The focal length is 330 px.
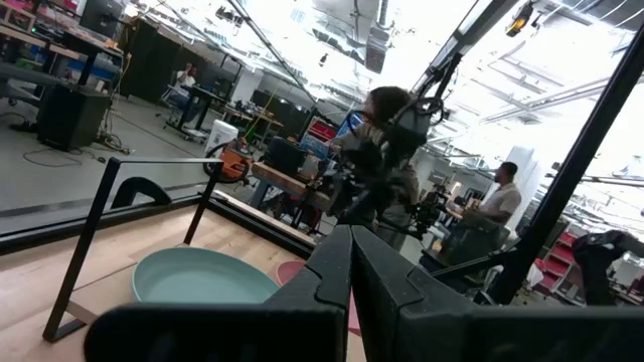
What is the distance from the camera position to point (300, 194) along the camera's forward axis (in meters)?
1.82

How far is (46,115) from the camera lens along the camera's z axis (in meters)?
2.85

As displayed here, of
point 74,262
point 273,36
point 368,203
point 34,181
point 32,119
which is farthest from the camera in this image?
point 273,36

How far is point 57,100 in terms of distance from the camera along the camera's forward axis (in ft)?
9.33

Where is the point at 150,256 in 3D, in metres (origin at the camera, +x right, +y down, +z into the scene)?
(-0.197, 0.083, 0.367)

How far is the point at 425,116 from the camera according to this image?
0.57 metres

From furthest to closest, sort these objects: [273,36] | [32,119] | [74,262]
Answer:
1. [273,36]
2. [32,119]
3. [74,262]

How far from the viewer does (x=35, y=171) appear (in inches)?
93.56

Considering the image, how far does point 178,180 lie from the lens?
3577mm

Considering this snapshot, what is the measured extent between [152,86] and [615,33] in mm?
5567

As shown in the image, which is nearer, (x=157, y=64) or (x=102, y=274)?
(x=102, y=274)

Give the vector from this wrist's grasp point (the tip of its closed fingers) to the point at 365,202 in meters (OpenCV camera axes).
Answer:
(0.058, 0.012, 0.428)

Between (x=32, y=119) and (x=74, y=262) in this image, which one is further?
(x=32, y=119)

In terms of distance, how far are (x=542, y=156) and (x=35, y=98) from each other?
5.71 m

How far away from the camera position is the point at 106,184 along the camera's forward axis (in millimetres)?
274

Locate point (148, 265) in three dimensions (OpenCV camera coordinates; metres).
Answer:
(-0.195, 0.091, 0.358)

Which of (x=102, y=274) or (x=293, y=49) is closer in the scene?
(x=102, y=274)

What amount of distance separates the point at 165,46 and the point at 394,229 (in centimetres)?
483.5

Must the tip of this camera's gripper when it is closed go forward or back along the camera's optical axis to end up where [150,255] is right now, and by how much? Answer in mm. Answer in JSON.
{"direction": "forward", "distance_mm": 257}

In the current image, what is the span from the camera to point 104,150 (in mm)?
3412

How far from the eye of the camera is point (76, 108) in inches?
112.90

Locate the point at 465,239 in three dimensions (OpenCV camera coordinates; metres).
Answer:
(1.322, 0.528, 3.041)

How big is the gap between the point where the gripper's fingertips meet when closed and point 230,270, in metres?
0.37

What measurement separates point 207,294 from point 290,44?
16.386ft

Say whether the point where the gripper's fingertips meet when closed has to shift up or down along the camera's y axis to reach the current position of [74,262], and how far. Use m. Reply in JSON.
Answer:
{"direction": "down", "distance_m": 0.050}

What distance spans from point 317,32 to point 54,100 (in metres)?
3.32

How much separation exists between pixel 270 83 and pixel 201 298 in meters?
4.95
